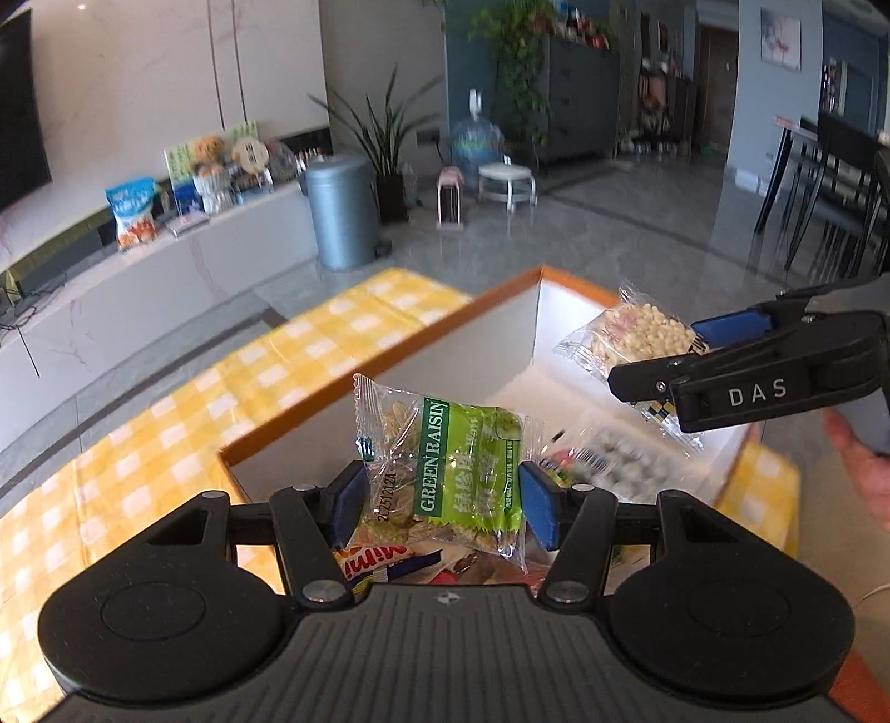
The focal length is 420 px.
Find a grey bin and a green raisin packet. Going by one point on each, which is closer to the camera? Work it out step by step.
Grey bin: pixel (335, 182), depth ≈ 123.3 cm
Green raisin packet: pixel (440, 462), depth ≈ 13.4 cm
Depths: 13.4 < 123.3
Closer: green raisin packet
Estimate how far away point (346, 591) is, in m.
0.06
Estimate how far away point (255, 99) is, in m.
1.22
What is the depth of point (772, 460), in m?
0.29
